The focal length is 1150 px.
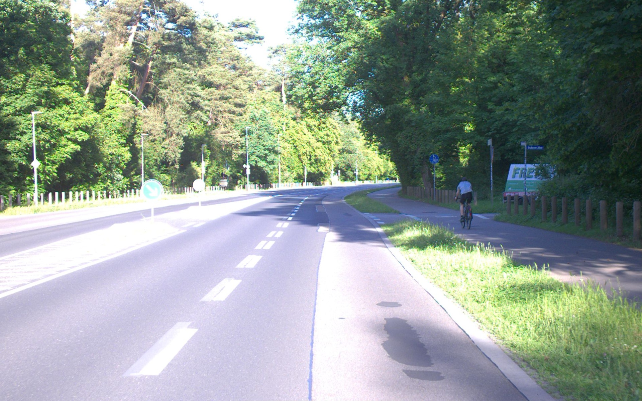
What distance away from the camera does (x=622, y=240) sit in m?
26.5

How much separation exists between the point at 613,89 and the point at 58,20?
50.6 m

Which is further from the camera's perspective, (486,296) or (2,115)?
(2,115)

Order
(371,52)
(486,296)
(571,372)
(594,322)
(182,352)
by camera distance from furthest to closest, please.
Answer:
(371,52) > (486,296) > (594,322) > (182,352) > (571,372)

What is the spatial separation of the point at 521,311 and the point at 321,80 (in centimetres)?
6481

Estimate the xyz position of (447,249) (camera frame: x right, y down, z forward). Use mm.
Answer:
(2732, 1119, 24283)

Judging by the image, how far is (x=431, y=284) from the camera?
57.1 ft

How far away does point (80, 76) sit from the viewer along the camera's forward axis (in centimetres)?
7185

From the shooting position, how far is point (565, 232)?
31.1 meters

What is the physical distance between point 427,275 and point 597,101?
1080 centimetres

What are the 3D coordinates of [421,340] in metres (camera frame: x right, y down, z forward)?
(1.00, 1.40, 11.19)

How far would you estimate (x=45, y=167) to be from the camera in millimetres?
64001

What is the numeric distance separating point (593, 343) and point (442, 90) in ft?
177

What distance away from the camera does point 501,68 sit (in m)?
64.2

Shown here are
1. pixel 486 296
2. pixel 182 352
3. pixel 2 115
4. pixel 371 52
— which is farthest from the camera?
pixel 371 52

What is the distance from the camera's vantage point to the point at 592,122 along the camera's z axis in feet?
111

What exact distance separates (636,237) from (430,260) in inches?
292

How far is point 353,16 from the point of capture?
74.3 meters

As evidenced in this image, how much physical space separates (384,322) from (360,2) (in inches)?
2516

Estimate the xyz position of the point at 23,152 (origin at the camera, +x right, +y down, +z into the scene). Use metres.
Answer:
(-16.76, -2.45, 64.93)

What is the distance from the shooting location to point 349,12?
2962 inches

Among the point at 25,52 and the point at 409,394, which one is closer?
the point at 409,394
